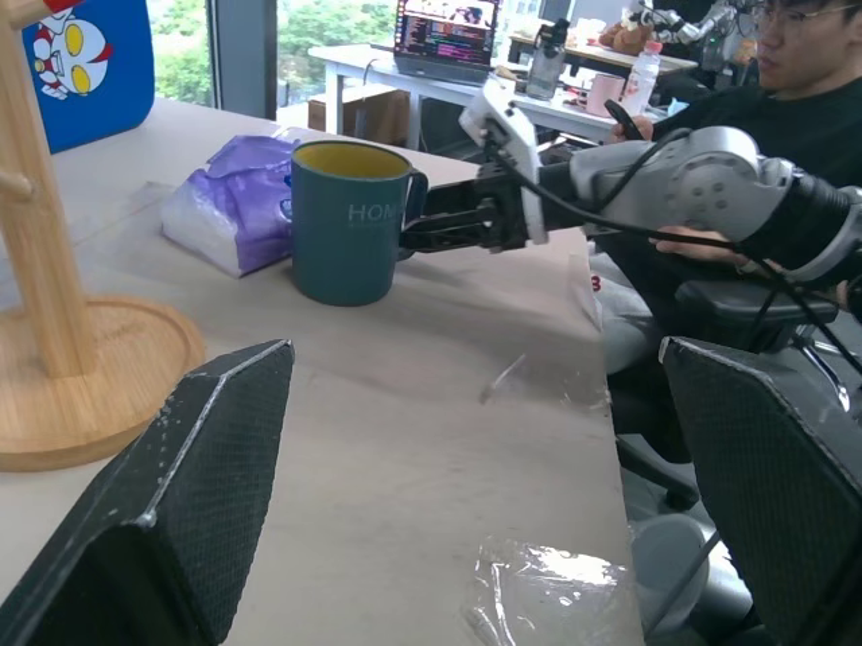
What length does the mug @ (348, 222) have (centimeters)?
I make the mug @ (348, 222) about 11.4cm.
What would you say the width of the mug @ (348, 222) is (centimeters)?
It's about 6.8cm across.
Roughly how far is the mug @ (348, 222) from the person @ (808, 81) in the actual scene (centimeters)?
It comes to 90.6cm.
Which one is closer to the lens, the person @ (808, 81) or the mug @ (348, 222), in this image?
I'd say the mug.
